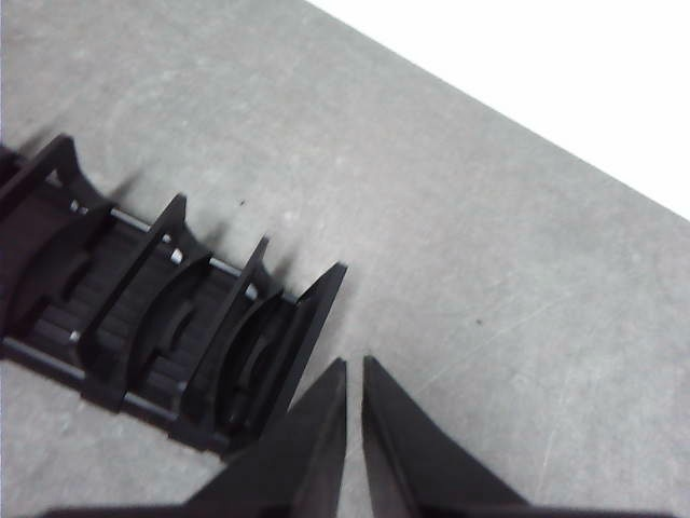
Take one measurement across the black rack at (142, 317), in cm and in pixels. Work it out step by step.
Physical span ≈ 12.7 cm
Opposite edges: (88, 398), (182, 196)
Span in pixels = √((182 - 88)² + (398 - 196)²) = 223 px
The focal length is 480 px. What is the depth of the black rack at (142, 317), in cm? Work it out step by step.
Depth = focal length · physical span / span in pixels = 480 · 12.7 / 223 = 27.3 cm
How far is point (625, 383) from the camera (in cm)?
45.1
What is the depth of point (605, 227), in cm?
55.7
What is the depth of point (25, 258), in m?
0.282
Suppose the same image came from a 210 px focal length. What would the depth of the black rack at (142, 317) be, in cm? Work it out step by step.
Depth = focal length · physical span / span in pixels = 210 · 12.7 / 223 = 12.0 cm
